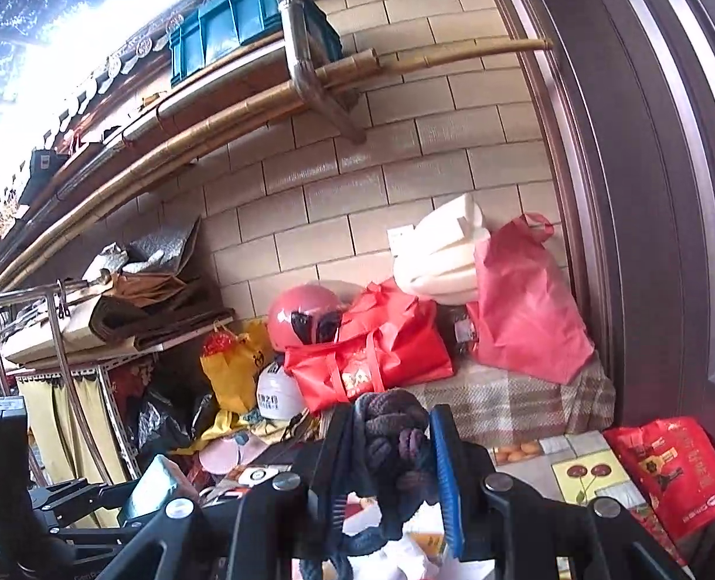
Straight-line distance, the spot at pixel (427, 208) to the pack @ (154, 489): 101 centimetres.
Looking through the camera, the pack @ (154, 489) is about 20 centimetres away.
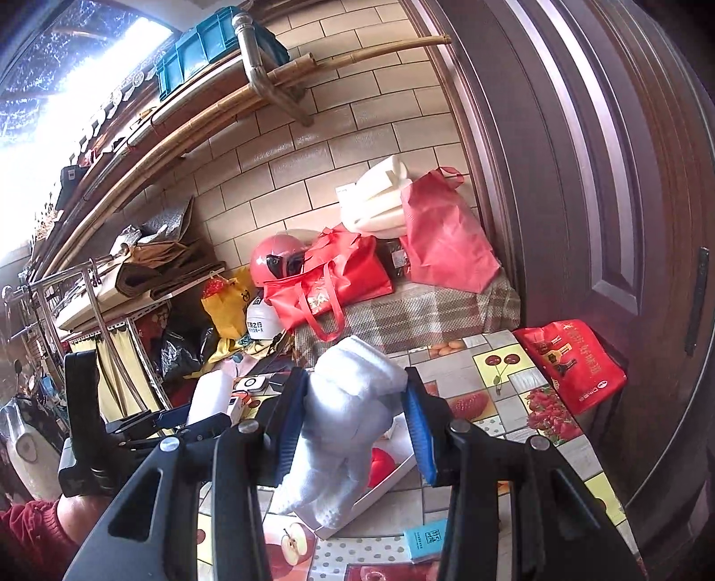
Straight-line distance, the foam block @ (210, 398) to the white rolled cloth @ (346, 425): 19 centimetres.
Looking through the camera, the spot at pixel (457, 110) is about 70 centimetres away.
